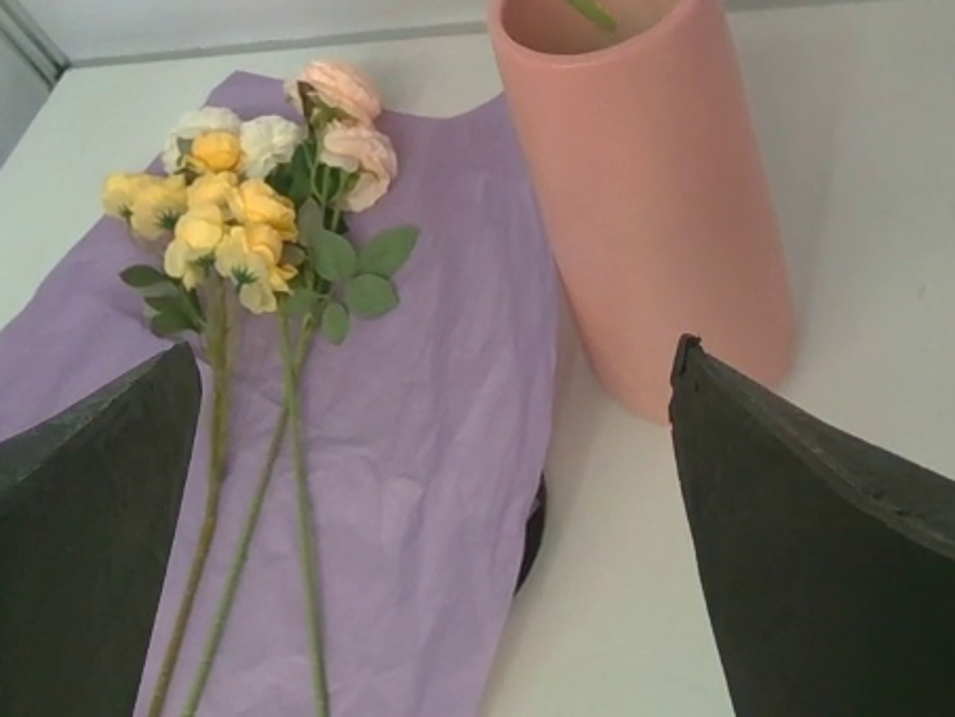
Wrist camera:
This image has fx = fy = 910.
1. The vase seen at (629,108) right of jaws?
yes
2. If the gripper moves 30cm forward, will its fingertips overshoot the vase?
yes
